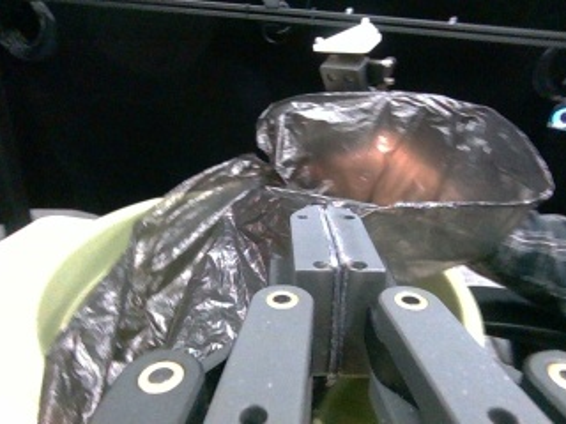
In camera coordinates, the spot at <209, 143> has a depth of 143.2 centimetres.
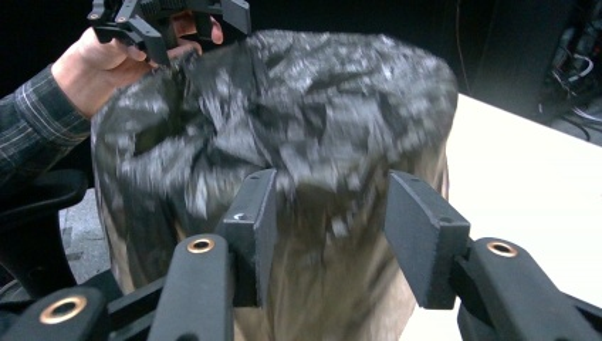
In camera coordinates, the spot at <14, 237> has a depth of 44.8 centimetres.
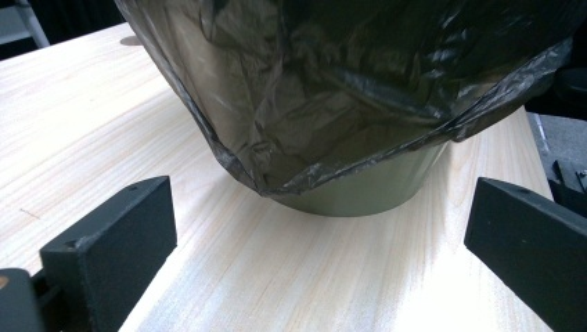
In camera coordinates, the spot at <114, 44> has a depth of 43.5 centimetres.
